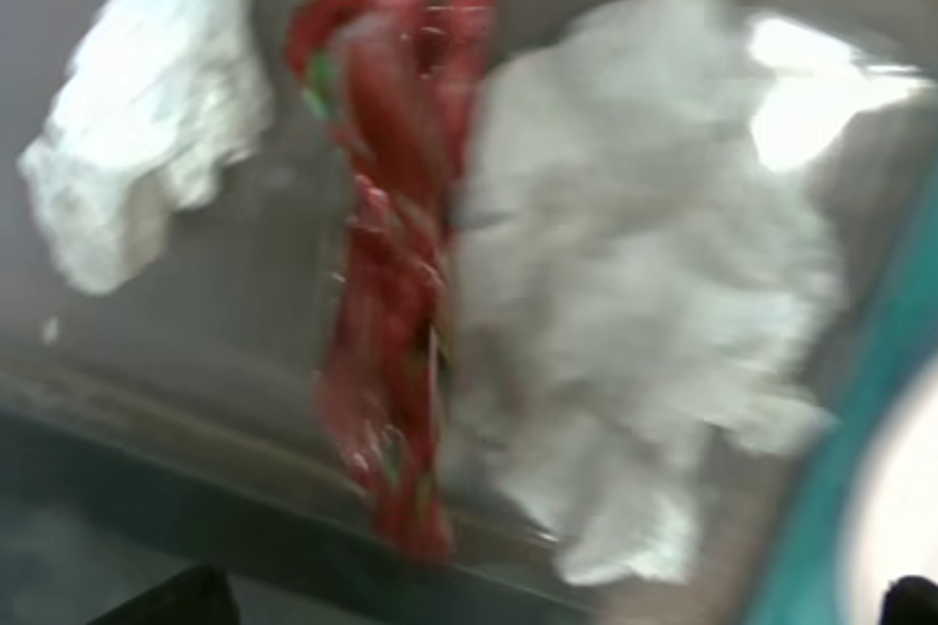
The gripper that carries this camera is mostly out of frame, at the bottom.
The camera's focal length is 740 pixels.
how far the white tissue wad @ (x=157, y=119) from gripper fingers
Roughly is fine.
I'd put it at 6 inches.
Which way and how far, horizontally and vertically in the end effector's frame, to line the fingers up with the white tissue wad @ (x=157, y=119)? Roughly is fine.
Move the gripper 4 inches to the left and 2 inches up.
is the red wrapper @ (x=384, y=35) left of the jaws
Yes.
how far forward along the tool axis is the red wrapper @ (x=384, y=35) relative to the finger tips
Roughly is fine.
That'd be 4 inches.
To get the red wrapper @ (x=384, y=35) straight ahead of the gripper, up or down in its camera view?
Shift up.
